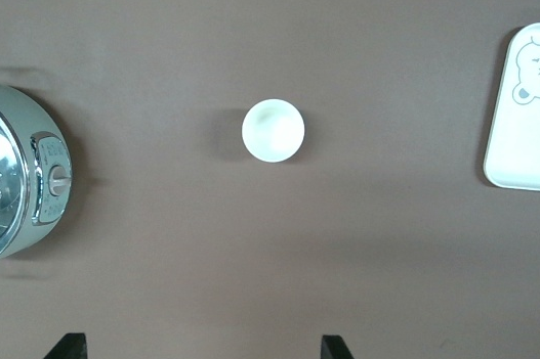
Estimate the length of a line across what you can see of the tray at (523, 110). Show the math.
True span ~ 21.3 cm
Opposite edges: (517, 32), (517, 188)
Apparent span = 188 - 32 = 156 px
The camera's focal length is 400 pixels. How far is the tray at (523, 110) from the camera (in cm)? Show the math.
Distance = focal length * true span / apparent span = 400 * 21.3 / 156 = 54.6 cm
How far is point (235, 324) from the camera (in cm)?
63.2
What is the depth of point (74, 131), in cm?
59.0
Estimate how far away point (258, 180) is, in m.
0.590
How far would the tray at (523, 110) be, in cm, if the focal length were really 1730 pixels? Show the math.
Distance = focal length * true span / apparent span = 1730 * 21.3 / 156 = 236.2 cm
